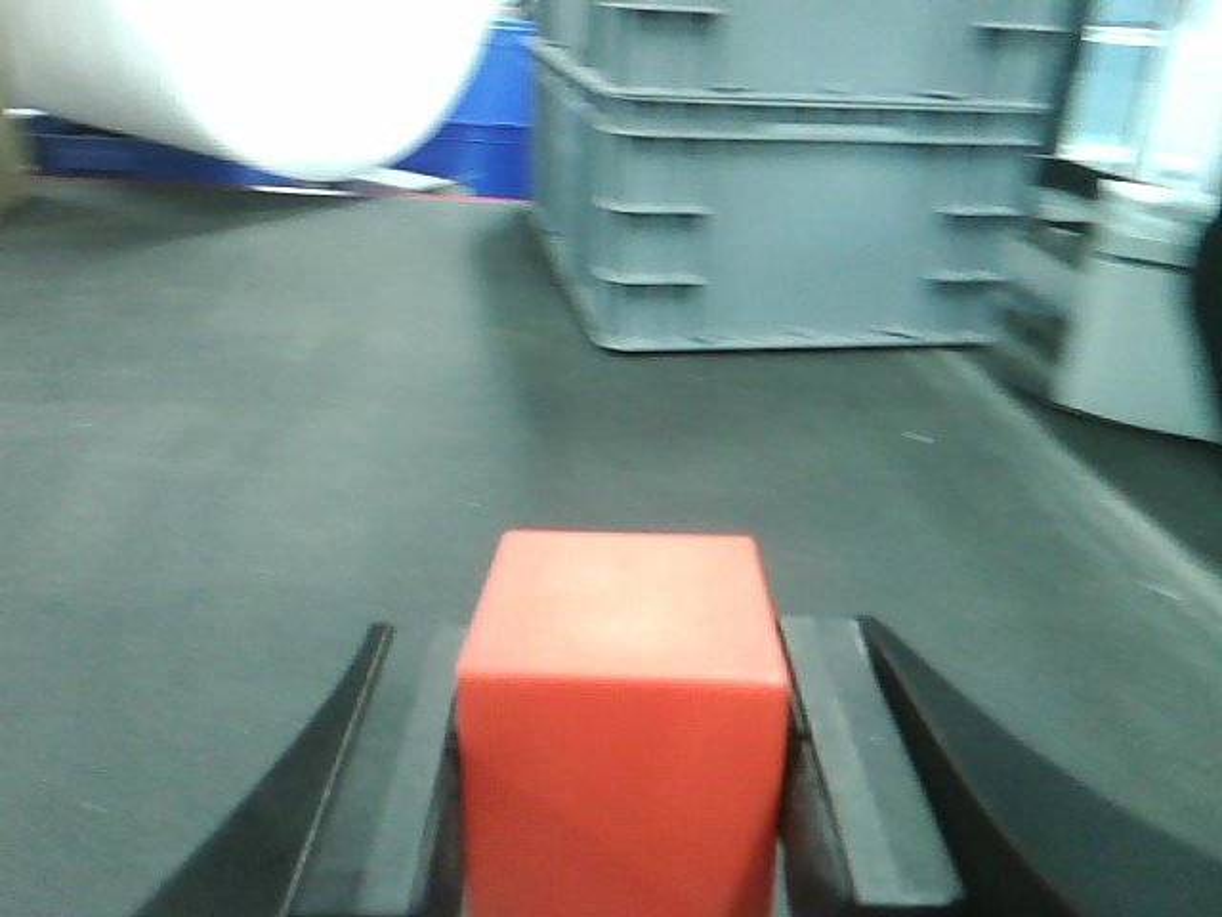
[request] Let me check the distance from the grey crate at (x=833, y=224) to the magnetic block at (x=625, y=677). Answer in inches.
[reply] Approx. 32.9 inches.
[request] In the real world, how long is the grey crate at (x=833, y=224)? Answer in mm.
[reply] Approx. 537 millimeters.
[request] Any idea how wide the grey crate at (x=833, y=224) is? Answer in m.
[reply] Approx. 0.222 meters.
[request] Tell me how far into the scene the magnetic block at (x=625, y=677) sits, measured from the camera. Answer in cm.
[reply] Approx. 9.0 centimeters.
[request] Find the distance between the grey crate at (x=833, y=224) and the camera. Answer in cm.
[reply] Approx. 87.2 centimeters.
